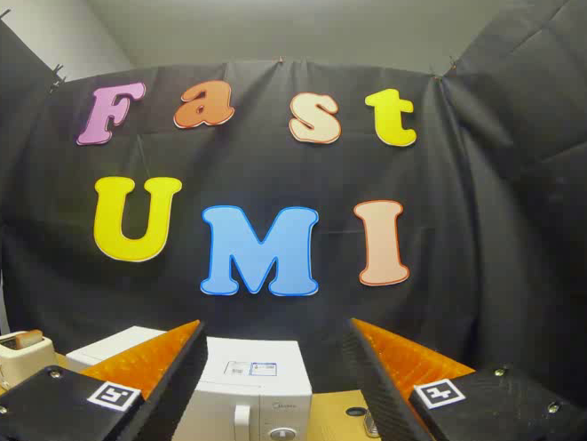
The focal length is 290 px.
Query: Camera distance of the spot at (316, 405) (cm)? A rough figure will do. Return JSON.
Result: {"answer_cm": 63}
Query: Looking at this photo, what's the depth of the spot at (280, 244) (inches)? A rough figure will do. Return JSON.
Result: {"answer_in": 34}
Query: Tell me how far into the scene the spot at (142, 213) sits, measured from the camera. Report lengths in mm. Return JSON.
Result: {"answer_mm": 870}
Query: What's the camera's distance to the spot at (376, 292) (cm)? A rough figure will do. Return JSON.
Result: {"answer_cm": 83}
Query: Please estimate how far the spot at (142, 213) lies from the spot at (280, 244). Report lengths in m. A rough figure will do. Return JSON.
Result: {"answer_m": 0.47}
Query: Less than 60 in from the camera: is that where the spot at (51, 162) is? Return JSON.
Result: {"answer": true}
